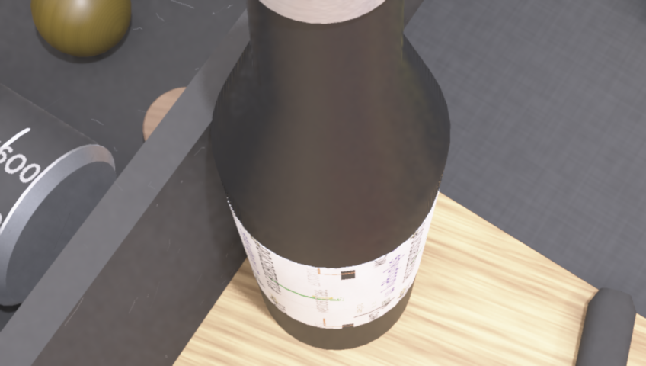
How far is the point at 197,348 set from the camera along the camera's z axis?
0.35 meters

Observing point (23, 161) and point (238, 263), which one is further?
point (238, 263)

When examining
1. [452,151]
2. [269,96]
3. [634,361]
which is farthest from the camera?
[452,151]

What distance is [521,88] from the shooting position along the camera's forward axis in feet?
1.27

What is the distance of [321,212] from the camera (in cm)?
21.3

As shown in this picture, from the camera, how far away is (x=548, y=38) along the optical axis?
1.295ft

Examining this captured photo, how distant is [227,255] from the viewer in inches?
13.28

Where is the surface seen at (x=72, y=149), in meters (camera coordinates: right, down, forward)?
(-0.085, -0.011, 0.316)

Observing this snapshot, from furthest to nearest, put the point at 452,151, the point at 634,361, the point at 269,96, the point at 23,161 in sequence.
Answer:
the point at 452,151 > the point at 634,361 > the point at 23,161 > the point at 269,96

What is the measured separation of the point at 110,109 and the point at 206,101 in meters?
0.14

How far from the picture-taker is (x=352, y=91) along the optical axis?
180 millimetres

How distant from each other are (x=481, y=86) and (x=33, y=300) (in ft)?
0.71

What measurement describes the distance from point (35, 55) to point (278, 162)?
0.23 metres

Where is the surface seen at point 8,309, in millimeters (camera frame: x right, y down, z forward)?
(-120, 49, 355)

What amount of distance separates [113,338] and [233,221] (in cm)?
6.5

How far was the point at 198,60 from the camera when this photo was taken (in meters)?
0.39

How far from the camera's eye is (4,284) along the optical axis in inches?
12.29

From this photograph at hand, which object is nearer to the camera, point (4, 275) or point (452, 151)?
point (4, 275)

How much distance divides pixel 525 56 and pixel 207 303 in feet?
0.55

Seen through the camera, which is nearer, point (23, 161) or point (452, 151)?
point (23, 161)

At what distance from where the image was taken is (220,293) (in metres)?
0.36

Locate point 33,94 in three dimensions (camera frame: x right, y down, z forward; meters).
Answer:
(-0.121, -0.037, 0.388)

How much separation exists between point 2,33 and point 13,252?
132 mm
